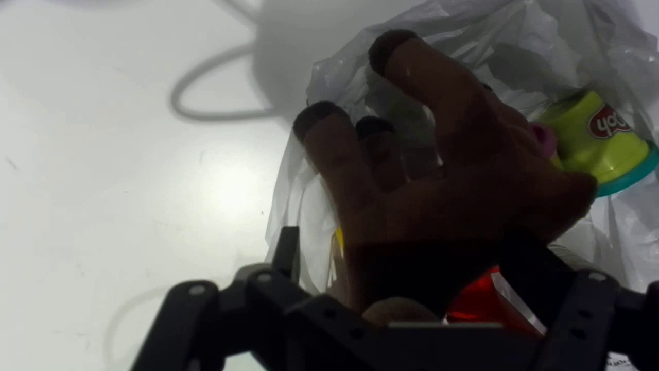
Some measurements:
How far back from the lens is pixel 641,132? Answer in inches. Approximately 8.3 inches.
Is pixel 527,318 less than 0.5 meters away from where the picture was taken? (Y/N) Y
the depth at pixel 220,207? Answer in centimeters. That's 26.0 centimeters.
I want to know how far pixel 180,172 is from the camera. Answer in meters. Maybe 0.252 meters.
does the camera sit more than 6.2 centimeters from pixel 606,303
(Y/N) Y
